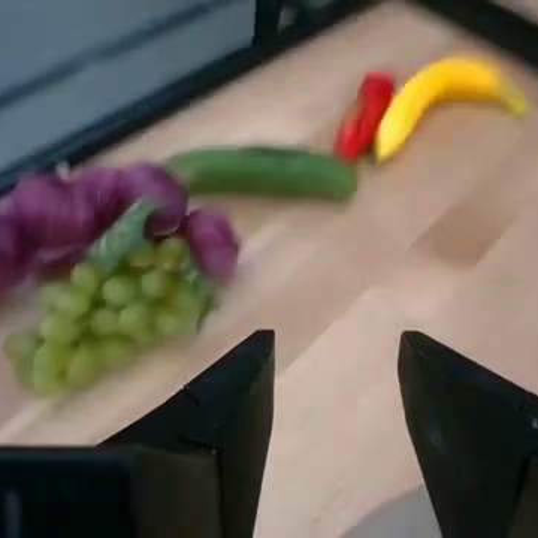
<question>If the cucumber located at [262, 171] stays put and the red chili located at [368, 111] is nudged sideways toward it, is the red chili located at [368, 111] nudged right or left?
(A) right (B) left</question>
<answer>(B)</answer>
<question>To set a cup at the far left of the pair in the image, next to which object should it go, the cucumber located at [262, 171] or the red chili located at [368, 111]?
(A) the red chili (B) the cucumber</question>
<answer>(B)</answer>
